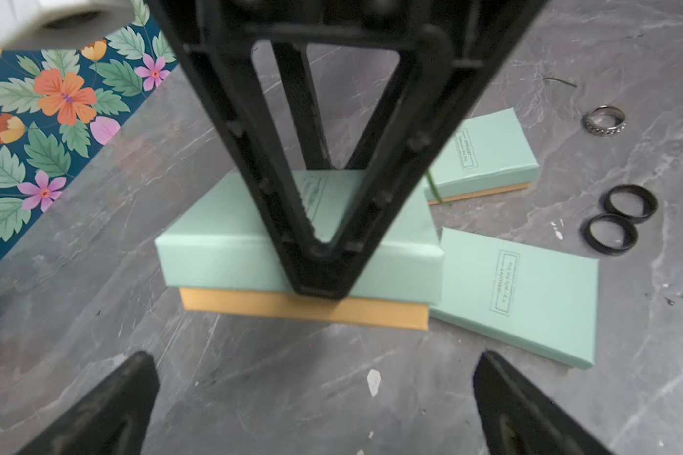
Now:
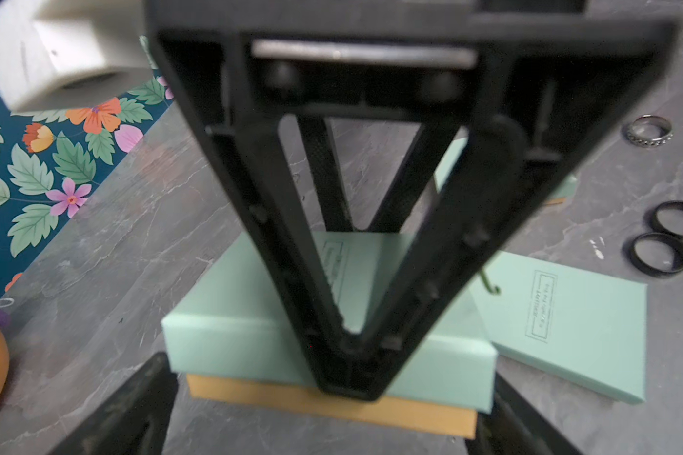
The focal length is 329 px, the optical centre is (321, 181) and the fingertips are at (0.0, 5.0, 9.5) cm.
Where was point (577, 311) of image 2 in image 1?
[537, 287]
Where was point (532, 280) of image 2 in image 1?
[496, 259]
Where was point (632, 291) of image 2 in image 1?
[586, 266]
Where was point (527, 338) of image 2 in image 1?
[491, 312]
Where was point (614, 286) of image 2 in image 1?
[570, 261]
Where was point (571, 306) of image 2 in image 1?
[532, 282]
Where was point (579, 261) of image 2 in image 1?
[541, 242]
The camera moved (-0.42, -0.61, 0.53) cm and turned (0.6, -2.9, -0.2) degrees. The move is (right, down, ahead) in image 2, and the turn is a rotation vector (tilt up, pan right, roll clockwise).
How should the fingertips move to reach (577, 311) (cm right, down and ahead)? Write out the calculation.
Same point in image 1: (537, 287)
Lens distortion: small
Corrected for the turn = (537, 287) rotated by (-0.6, 2.9, 0.2) degrees = (562, 296)
Disparity in x = 562 − 577 = -15 px
Pixels from centre = 562 − 321 = 241 px
Depth = (focal length × move right − pixels from centre × move ahead) ÷ disparity = (329 × (-0.42) − 241 × 0.53) ÷ (-15) = (-138.18 − 127.73) ÷ (-15) = -265.91 ÷ (-15) = 17.7 cm
Right of the camera ≈ 13.9 cm
Down from the camera ≈ 6.6 cm
Offset = (right, down, depth) − fingertips = (13.9, 6.6, 17.7) − (0.0, 5.0, 9.5) = (13.9, 1.6, 8.2) cm
Between the fingers? no
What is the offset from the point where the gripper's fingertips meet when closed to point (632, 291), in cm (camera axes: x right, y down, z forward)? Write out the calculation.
Same point in image 1: (586, 266)
Lens distortion: small
Corrected for the turn = (586, 266) rotated by (-0.6, 2.9, 0.2) degrees = (615, 275)
Disparity in x = 615 − 632 = -17 px
Pixels from centre = 615 − 321 = 294 px
Depth = (focal length × move right − pixels from centre × move ahead) ÷ disparity = (329 × (-0.42) − 294 × 0.53) ÷ (-17) = (-138.18 − 155.82) ÷ (-17) = -294 ÷ (-17) = 17.3 cm
Right of the camera ≈ 16.5 cm
Down from the camera ≈ 5.5 cm
Offset = (right, down, depth) − fingertips = (16.5, 5.5, 17.3) − (0.0, 5.0, 9.5) = (16.5, 0.5, 7.8) cm
Between the fingers? no
